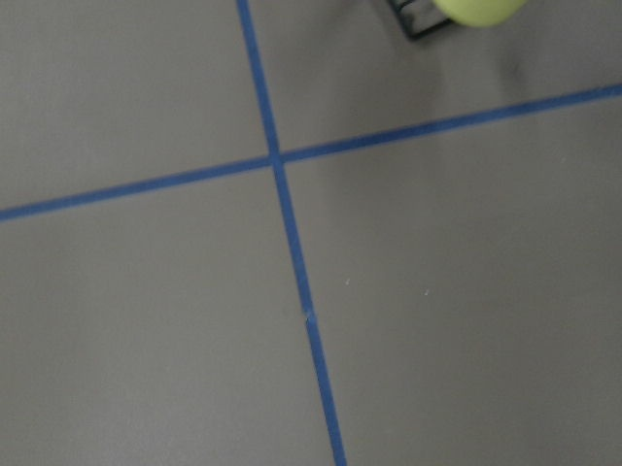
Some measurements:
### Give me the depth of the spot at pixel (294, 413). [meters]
0.385 m

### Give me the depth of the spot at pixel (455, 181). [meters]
0.371 m

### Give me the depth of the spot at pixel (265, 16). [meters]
0.372 m

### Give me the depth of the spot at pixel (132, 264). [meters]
0.385 m

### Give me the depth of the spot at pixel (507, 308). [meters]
0.374 m

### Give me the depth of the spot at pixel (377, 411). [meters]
0.382 m

